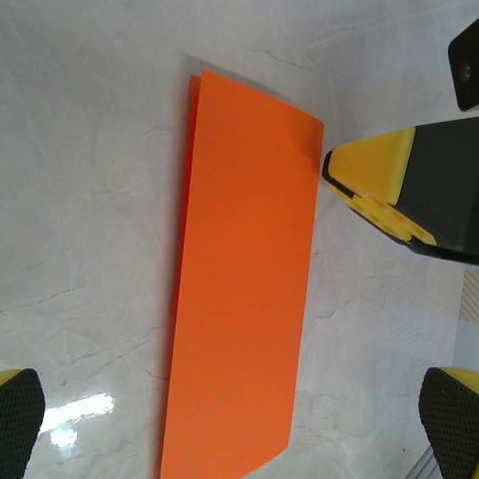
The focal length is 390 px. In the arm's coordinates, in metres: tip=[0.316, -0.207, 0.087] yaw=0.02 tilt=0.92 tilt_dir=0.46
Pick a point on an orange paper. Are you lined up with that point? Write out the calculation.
Orange paper: pixel (253, 164)
Going straight down, the gripper lands at: (79, 328)
Error right in the picture ≈ 0.088 m
Error up in the picture ≈ 0.061 m
Picture right, in the arm's axes = (cos(yaw), sin(yaw)) = (cos(0.02), sin(0.02)) = (1.000, 0.020)
Picture up, in the arm's axes = (-sin(yaw), cos(yaw)) = (-0.020, 1.000)
Move = error right × picture right + error up × picture up = 0.088 × (1.000, 0.020) + 0.061 × (-0.020, 1.000) = (0.087, 0.063) m
Goal = tip + move = (0.316, -0.207) + (0.087, 0.063) = (0.403, -0.144) m
Distance to move = √(0.087² + 0.063²) = 0.107 m
Lined up (within 0.02 m)? 0.107 ≥ 0.02, so no
